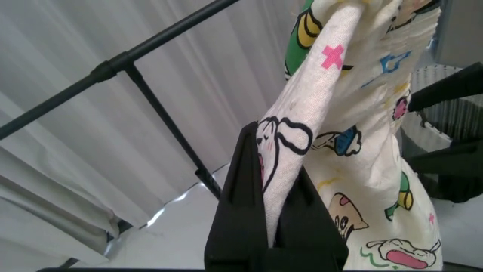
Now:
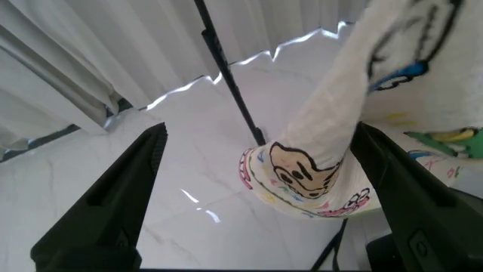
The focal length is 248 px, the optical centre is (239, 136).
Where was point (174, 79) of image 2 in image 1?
[171, 191]
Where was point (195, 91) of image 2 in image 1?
[191, 199]
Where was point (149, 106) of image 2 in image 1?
[149, 223]
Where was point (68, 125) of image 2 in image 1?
[66, 259]
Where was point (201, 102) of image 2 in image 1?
[198, 209]
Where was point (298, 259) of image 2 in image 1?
out of view
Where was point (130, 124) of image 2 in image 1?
[132, 245]
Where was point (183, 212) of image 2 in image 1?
out of view
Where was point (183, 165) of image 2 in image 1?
out of view
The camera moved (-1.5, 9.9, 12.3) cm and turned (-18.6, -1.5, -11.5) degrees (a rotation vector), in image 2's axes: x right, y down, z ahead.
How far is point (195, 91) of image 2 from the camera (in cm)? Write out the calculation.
Same point in image 1: (191, 199)
Lens distortion: small
Without the rotation = (191, 199) rotated by (18.6, 1.5, 11.5) degrees = (195, 108)
Parallax in y = 108 - 91 = 17 px
Pixels from centre = 108 - 136 = -28 px
Depth = (focal length · move down - pixels from centre · move ahead) / parallax = (248 · 9.9 - (-28) · 12.3) / 17 = (2455.2 - (-344.4)) / 17 = 2799.6 / 17 = 164.7 cm
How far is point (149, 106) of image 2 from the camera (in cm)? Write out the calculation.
Same point in image 1: (149, 223)
Lens distortion: small
Without the rotation = (149, 223) rotated by (18.6, 1.5, 11.5) degrees = (153, 122)
Parallax in y = 122 - 106 = 16 px
Pixels from centre = 122 - 136 = -14 px
Depth = (focal length · move down - pixels from centre · move ahead) / parallax = (248 · 9.9 - (-14) · 12.3) / 16 = (2455.2 - (-172.2)) / 16 = 2627.4 / 16 = 164.2 cm
